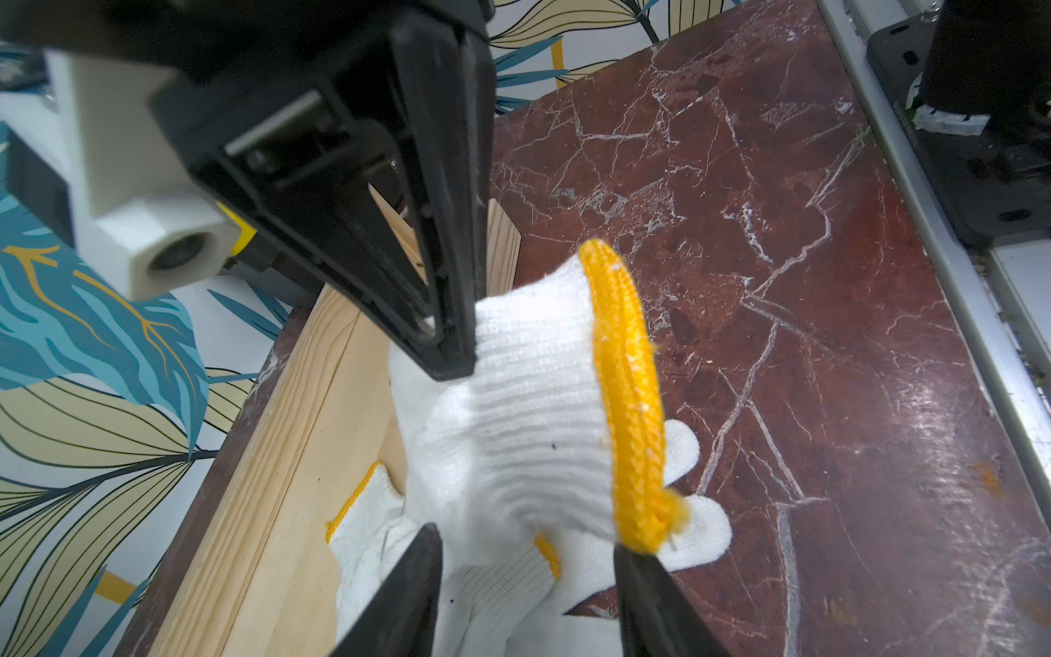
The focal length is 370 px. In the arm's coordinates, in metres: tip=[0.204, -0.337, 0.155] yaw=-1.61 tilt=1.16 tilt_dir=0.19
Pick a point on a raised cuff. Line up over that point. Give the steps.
Raised cuff: at (619, 399)
Spot straight below the gripper: (649, 577)
Gap right in the picture ≈ 0.034 m (measured in the arm's xy plane; from this camera angle, the point appears left of the landing spot)
Gap up in the picture ≈ 0.017 m
Picture right, in the arm's axes = (cos(yaw), sin(yaw)) = (cos(-1.61), sin(-1.61)) = (-0.039, -0.999)
Picture up, in the arm's axes = (-sin(yaw), cos(yaw)) = (0.999, -0.039)
Move = gap right * picture right + gap up * picture up = 0.034 * (-0.039, -0.999) + 0.017 * (0.999, -0.039) = (0.016, -0.035) m
Goal = tip + move = (0.204, -0.337) + (0.016, -0.035) = (0.220, -0.372) m
Length of the move = sqrt(0.016^2 + (-0.035)^2) = 0.038 m
Lined up to begin with (within 0.02 m)? 0.038 >= 0.02, so no
